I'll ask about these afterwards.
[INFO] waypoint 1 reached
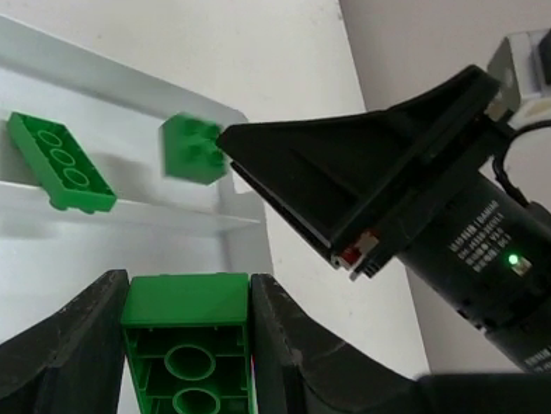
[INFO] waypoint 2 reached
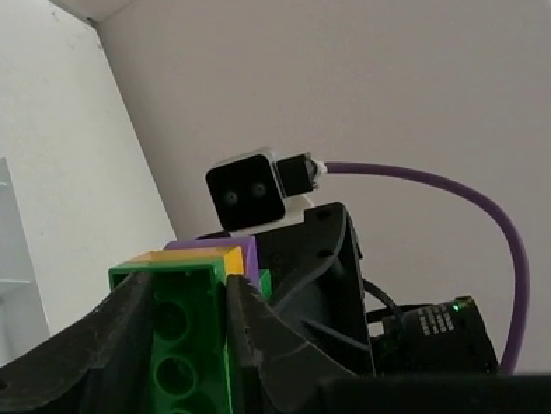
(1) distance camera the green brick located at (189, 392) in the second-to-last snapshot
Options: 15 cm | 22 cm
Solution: 15 cm
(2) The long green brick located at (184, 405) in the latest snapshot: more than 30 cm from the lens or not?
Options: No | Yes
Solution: No
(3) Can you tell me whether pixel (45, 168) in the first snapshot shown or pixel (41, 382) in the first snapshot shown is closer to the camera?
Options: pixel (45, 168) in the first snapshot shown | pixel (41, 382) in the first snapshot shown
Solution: pixel (41, 382) in the first snapshot shown
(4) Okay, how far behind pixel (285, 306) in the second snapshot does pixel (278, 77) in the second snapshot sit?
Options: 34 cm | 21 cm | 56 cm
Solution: 56 cm
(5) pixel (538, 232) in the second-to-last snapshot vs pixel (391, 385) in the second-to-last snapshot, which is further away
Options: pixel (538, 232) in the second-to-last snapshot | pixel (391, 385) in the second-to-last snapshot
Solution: pixel (538, 232) in the second-to-last snapshot
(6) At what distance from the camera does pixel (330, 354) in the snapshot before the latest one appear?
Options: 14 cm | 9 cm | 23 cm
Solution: 9 cm
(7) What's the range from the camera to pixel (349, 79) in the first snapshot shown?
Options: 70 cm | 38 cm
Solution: 70 cm
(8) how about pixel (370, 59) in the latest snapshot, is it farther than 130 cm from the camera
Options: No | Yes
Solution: No
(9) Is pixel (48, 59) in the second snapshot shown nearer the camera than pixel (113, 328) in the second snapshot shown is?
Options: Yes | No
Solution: No
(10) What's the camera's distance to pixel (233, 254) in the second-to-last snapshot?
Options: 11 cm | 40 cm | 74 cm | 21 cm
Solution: 40 cm
